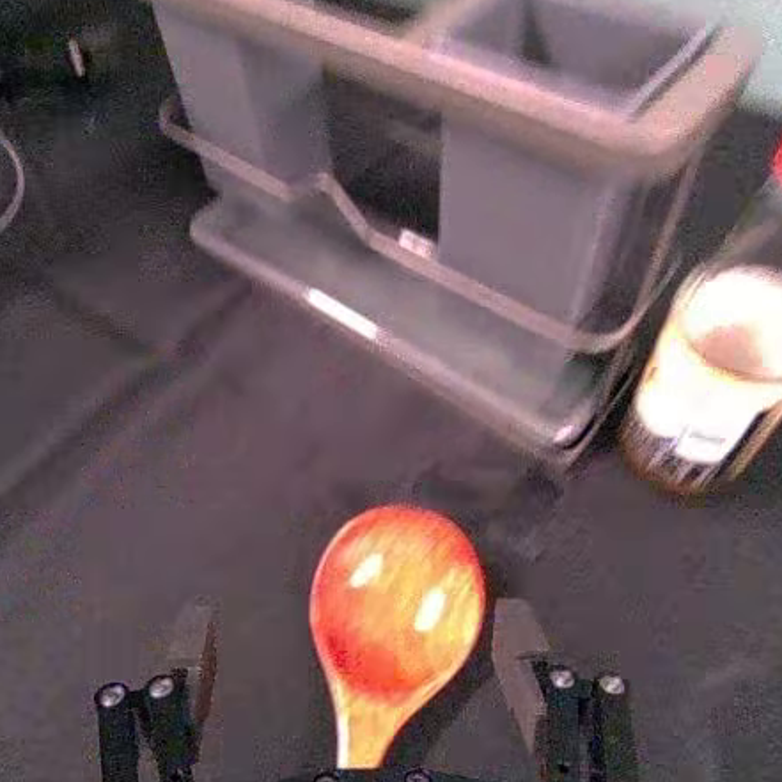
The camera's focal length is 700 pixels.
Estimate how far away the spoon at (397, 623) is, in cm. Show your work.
Real size ≈ 7.8 cm
Opposite edges: (397, 506), (397, 731)
Size in the image = 731 − 506 = 225 px
Depth = focal length × real size ÷ size in the image = 700 × 7.8 ÷ 225 = 24.3 cm
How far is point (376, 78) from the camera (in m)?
0.22
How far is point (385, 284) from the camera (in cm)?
36.1
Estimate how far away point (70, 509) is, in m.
0.32
